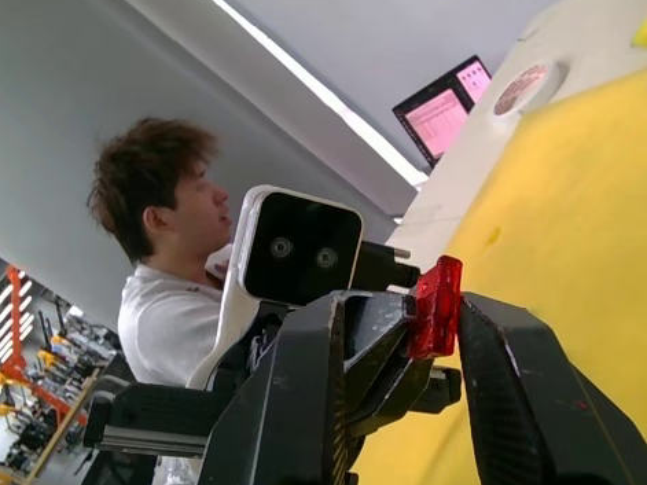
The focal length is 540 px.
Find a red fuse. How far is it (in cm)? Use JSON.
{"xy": [434, 308], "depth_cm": 10.1}
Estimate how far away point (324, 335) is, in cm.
7.9
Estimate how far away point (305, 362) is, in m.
0.07
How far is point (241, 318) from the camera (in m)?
0.21
